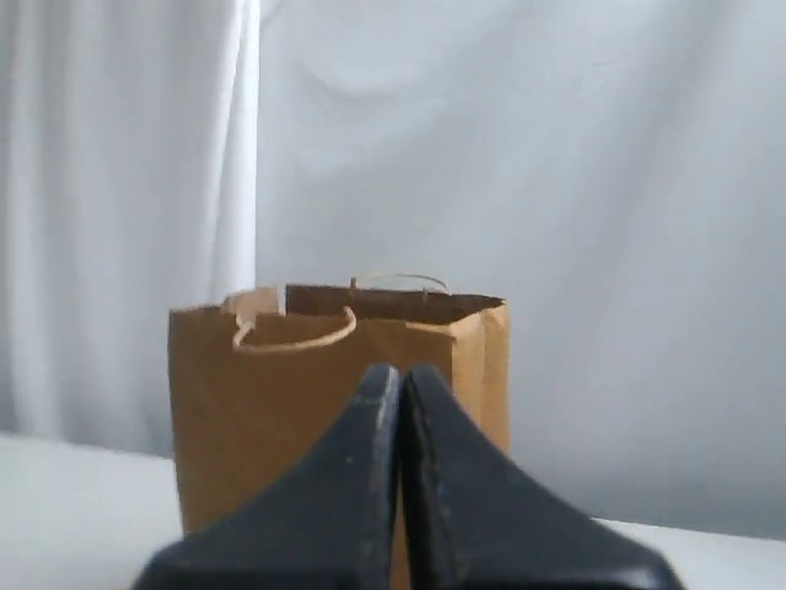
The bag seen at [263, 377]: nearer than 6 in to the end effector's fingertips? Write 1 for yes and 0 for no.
0
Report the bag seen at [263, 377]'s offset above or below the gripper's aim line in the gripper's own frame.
down 5.3 in
